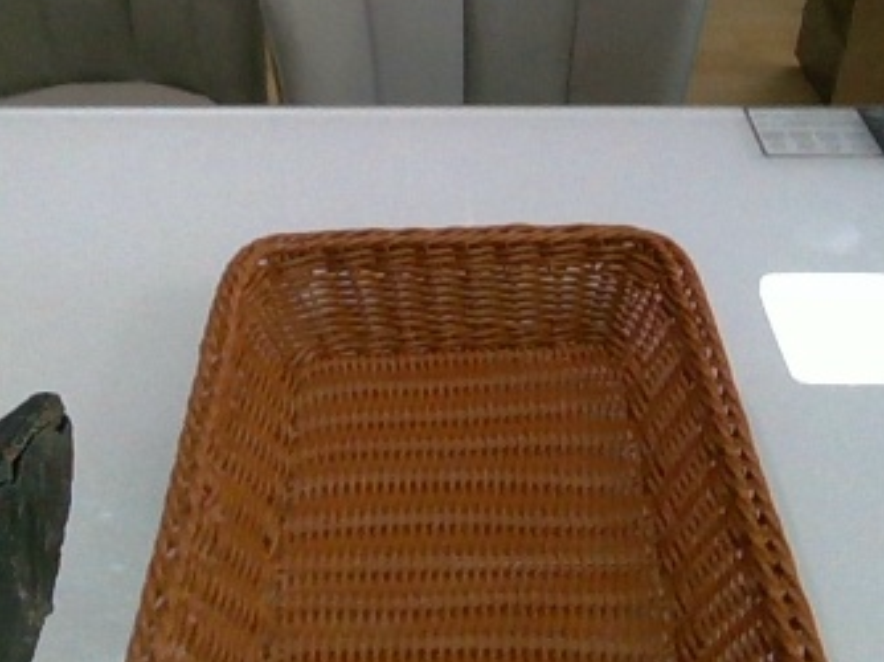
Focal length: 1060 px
Vertically, in the tool's frame, how far is it from the tool tip's line to the brown basket at (176,607)?
Down by 259 mm.
Is the brown basket at (176,607) leftward or rightward of the gripper?
Left.
Compute the depth of the brown basket at (176,607) in camera coordinates.
389 mm.
